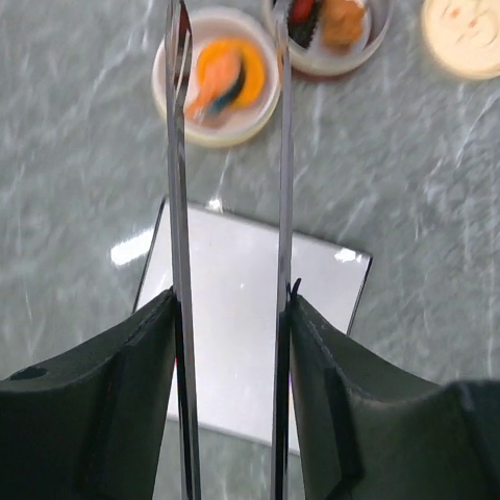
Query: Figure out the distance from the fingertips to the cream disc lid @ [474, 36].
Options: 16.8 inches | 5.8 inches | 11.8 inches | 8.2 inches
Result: 16.8 inches
